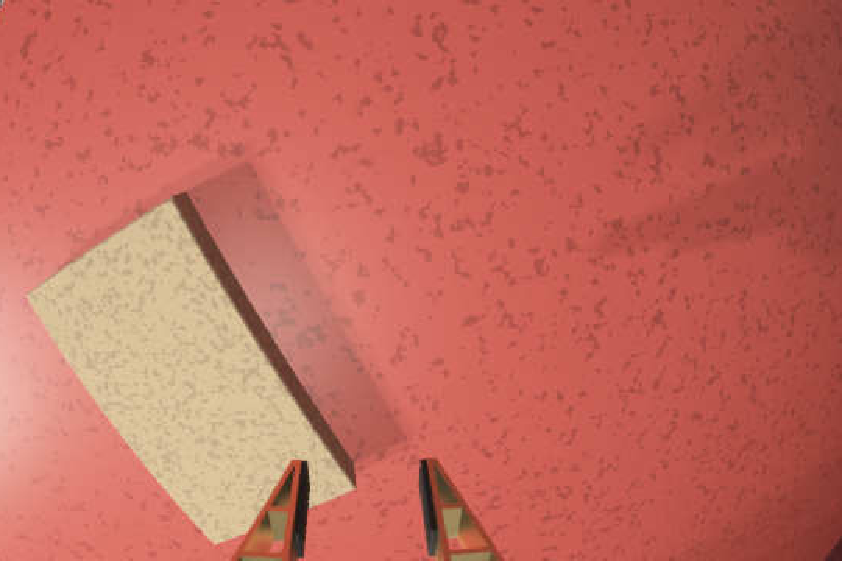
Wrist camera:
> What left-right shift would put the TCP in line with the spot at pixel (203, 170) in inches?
left: 2.5
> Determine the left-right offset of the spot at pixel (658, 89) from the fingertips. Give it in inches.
right: 5.6
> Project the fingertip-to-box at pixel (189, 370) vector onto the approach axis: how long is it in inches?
2.6
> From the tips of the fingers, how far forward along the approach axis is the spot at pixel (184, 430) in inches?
2.4
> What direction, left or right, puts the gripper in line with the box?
left
